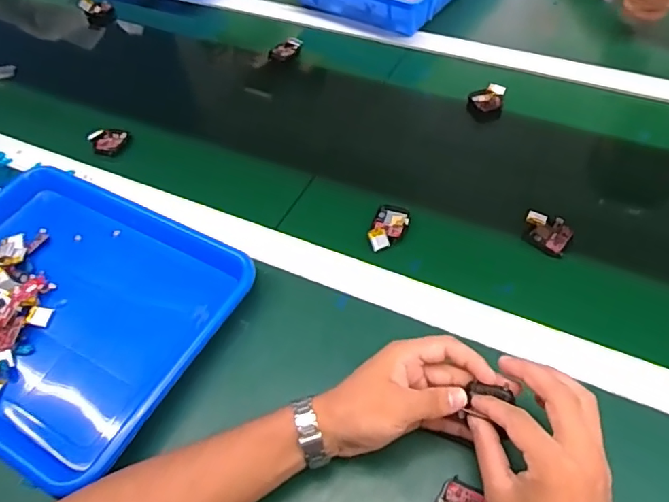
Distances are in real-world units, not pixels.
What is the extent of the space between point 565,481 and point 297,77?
49.40 inches

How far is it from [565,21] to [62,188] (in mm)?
796

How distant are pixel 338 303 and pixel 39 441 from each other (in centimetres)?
28.2

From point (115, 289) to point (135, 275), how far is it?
0.024 meters

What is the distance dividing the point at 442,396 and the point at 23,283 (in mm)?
424

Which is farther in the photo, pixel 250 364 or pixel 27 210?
pixel 27 210

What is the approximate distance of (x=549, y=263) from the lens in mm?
587

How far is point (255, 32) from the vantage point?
114.2 cm

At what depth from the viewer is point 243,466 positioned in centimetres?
38.6

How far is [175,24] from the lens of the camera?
3.457 feet

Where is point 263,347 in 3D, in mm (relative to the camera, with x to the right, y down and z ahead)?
(-67, 91, 515)

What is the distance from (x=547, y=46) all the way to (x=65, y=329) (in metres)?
0.825

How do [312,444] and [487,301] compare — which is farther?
[487,301]

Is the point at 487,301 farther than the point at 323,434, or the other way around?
the point at 487,301

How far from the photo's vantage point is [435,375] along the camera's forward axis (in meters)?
0.412

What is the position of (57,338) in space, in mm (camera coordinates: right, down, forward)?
(-263, 82, 522)

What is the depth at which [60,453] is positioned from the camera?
18.09 inches

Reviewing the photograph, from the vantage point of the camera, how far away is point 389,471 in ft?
1.415

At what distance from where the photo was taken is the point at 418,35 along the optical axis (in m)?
0.795

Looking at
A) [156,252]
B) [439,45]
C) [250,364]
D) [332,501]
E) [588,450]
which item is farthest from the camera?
[439,45]

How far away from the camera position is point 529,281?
59.1cm

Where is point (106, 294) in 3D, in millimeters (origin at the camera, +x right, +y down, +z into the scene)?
(-228, 43, 546)

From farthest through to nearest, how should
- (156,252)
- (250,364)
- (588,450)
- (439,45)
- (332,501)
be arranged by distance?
(439,45) > (156,252) > (250,364) > (332,501) > (588,450)
